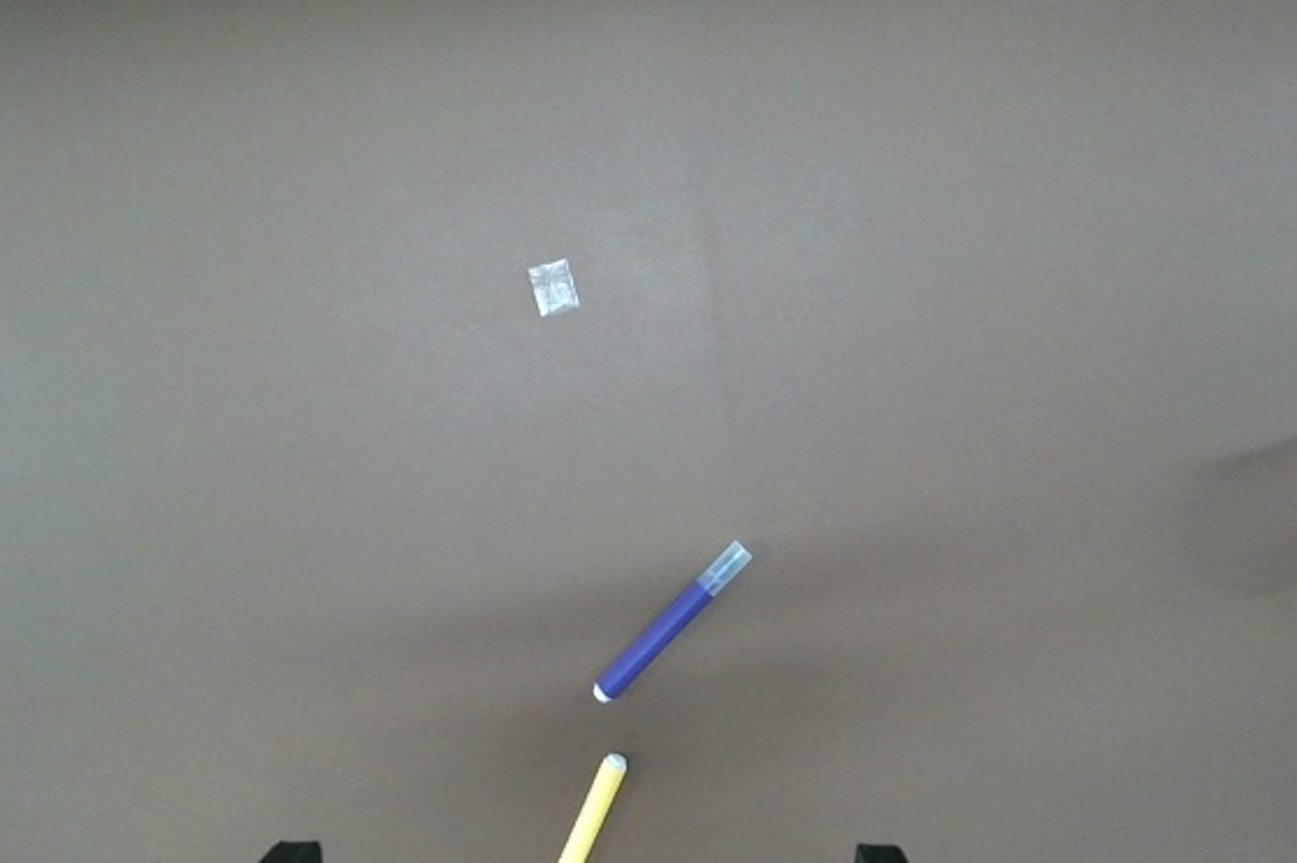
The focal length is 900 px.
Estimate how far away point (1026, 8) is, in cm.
52.1
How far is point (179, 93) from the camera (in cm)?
52.4
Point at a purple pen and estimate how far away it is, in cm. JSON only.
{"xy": [627, 666], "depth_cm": 56.2}
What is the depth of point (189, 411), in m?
0.549
